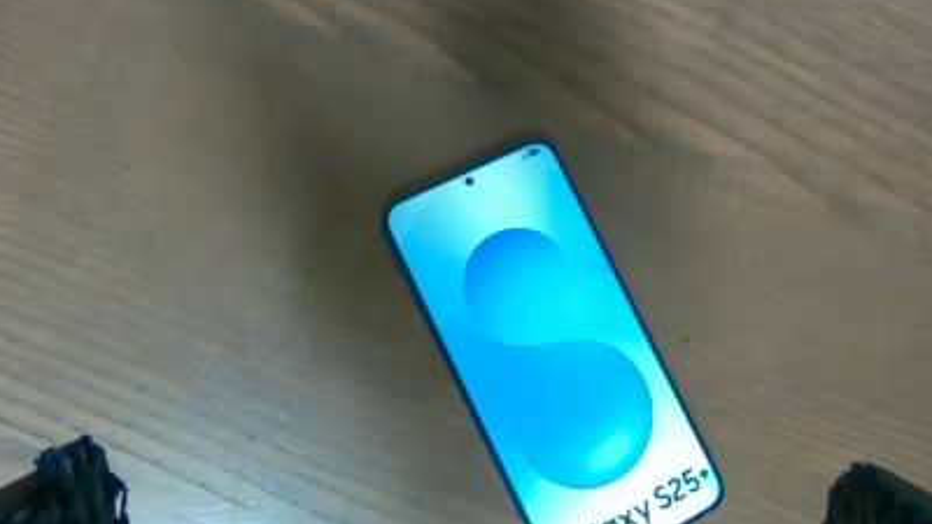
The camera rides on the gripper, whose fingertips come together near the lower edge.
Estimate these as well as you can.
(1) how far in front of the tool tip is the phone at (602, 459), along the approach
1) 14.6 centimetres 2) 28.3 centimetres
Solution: 1
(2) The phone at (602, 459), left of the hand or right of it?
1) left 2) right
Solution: 2
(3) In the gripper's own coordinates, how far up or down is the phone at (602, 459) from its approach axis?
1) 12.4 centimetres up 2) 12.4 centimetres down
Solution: 2
